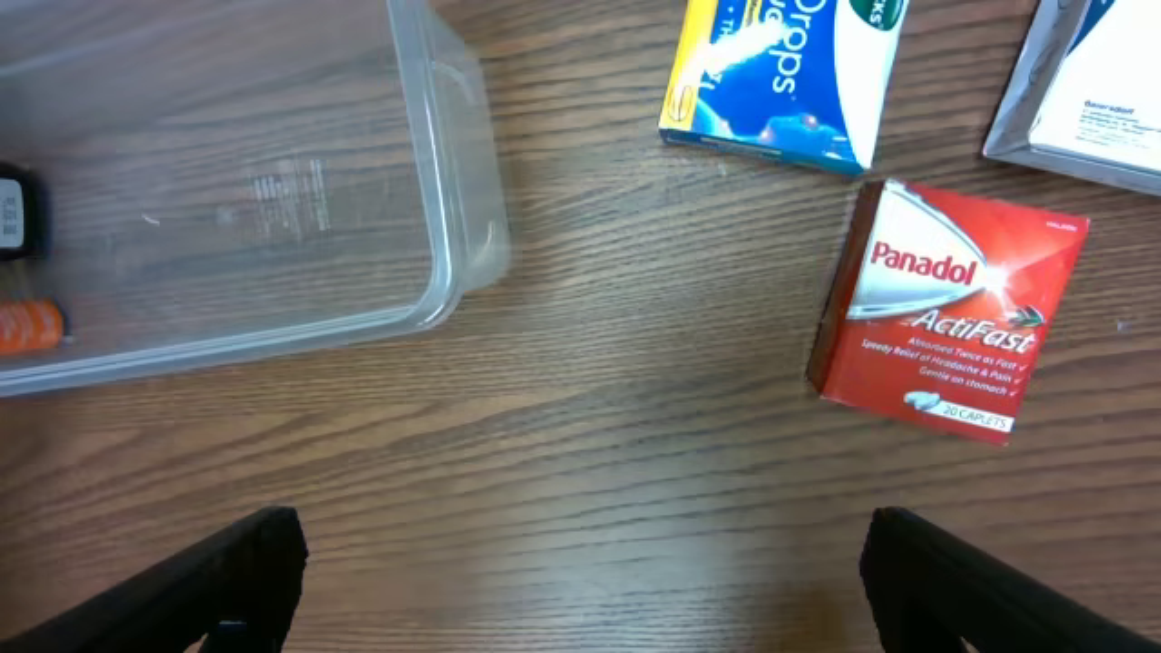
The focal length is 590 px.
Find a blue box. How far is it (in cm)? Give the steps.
Pixel: (784, 62)
Opposite edges: (677, 52), (886, 89)
Span in pixels = √((886 - 677)² + (89 - 52)²) = 212 px
Actual span ≈ 7.7 cm
Distance from the camera = focal length · actual span / span in pixels = 590 · 7.7 / 212 = 21.4 cm
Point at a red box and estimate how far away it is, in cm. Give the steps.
Pixel: (956, 263)
Opposite edges: (913, 421), (977, 198)
Span in pixels = √((977 - 913)² + (421 - 198)²) = 232 px
Actual span ≈ 8.5 cm
Distance from the camera = focal length · actual span / span in pixels = 590 · 8.5 / 232 = 21.6 cm
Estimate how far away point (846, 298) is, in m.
0.226
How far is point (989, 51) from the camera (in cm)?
22.8
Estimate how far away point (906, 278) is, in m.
0.217
